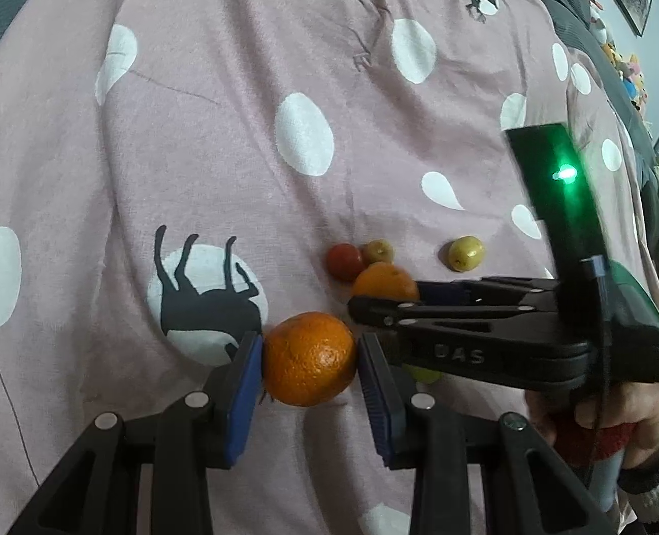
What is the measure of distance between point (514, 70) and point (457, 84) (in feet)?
0.380

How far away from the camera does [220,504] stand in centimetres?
11.5

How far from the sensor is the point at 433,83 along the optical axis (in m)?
0.285

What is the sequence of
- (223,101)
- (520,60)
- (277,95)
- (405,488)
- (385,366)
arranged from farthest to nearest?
(520,60) > (277,95) > (223,101) > (405,488) > (385,366)

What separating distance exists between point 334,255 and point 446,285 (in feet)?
0.295

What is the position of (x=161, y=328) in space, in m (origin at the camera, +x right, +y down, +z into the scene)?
(-0.088, 0.032, 0.144)

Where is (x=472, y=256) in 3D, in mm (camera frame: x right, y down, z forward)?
(141, -10, 285)

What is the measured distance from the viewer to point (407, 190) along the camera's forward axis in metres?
0.315

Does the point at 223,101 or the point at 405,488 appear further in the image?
the point at 223,101

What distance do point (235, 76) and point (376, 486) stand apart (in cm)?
29.2

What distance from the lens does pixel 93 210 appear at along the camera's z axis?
14.8 cm

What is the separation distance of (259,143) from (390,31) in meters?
0.180

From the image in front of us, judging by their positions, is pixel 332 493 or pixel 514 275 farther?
pixel 514 275

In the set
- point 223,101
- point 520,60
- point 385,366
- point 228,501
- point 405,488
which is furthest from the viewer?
point 520,60

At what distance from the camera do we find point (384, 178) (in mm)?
301

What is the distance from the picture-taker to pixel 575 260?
0.089 m

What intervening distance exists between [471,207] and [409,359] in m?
0.327

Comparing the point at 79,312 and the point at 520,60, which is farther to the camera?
the point at 520,60

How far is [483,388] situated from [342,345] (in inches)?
6.45

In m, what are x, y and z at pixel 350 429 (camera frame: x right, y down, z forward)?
(0.011, 0.080, 0.138)

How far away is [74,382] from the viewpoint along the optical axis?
114 mm

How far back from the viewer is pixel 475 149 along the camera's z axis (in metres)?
0.360

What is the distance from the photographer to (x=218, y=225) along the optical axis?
178 millimetres
